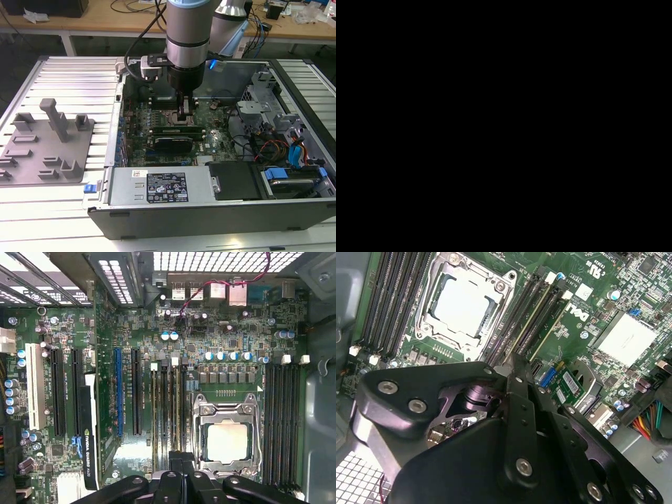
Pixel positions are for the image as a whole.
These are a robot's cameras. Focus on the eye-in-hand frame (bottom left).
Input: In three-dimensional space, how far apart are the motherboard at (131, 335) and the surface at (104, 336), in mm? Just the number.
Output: 57
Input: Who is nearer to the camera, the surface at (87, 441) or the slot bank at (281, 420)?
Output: surface at (87, 441)
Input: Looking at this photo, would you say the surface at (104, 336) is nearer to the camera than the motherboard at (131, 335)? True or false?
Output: True.
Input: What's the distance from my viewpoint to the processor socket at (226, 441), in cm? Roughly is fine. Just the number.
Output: 22
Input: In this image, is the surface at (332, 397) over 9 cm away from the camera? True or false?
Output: True.
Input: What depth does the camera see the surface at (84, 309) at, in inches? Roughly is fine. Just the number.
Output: 8
